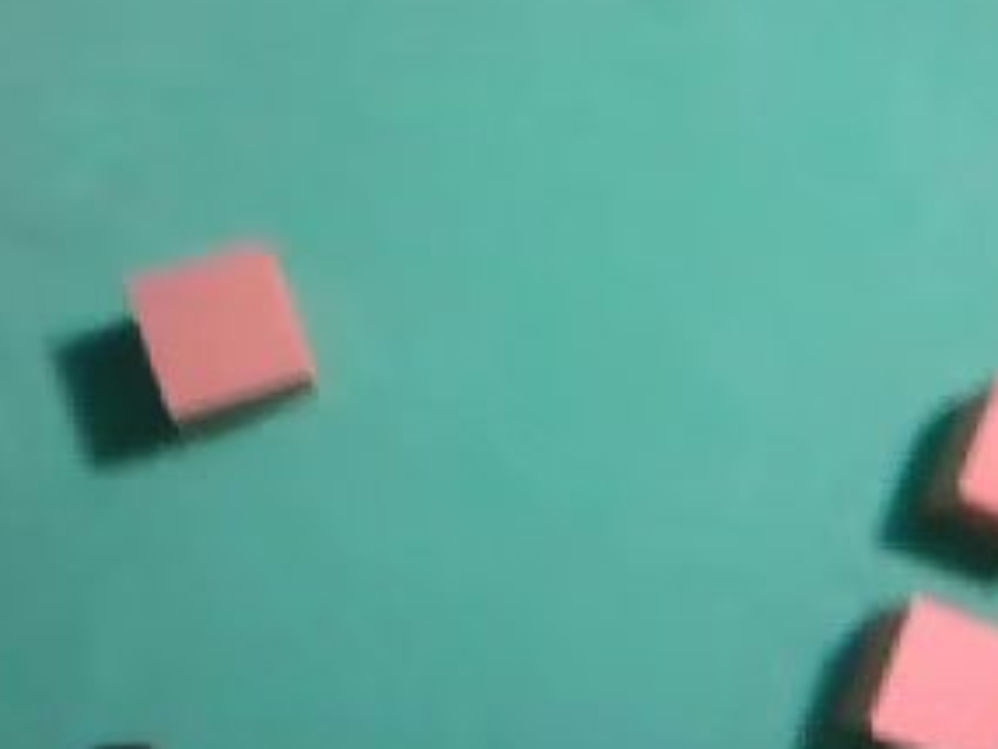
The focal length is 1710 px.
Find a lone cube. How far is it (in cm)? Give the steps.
Position in the image: (215, 337)
Opposite edges: (196, 258), (247, 411)
Apparent size = sqrt((247 - 196)^2 + (411 - 258)^2) = 161 px
True size ≈ 3.2 cm
Depth = focal length * true size / apparent size = 1710 * 3.2 / 161 = 34.0 cm
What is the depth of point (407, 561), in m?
0.373
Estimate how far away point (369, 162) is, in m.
0.385
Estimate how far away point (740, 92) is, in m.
0.402
